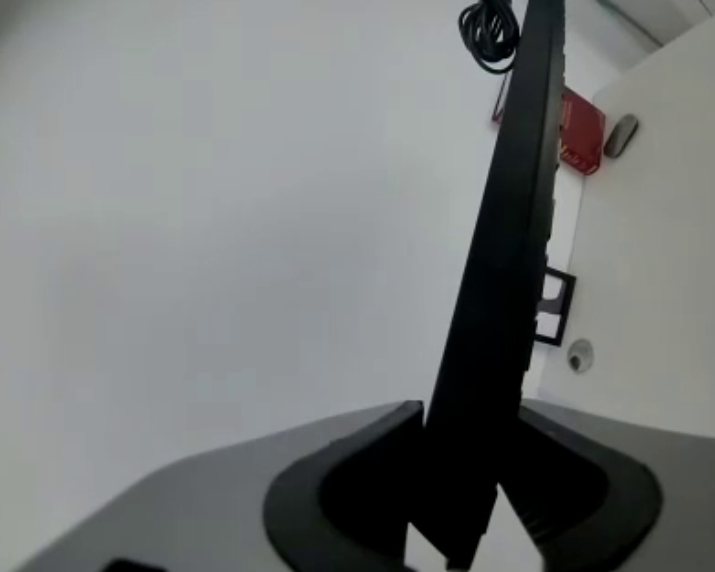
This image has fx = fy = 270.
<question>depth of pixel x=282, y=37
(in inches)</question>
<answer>around 17.7 inches</answer>
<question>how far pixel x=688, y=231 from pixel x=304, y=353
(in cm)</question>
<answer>around 63.4 centimeters</answer>
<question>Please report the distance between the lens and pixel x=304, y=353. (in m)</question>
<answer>around 0.469 meters</answer>
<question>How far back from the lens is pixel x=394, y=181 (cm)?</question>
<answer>around 46.3 centimeters</answer>
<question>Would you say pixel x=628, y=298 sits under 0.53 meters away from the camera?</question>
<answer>yes</answer>
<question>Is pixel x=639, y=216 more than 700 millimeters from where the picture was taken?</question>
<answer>no</answer>
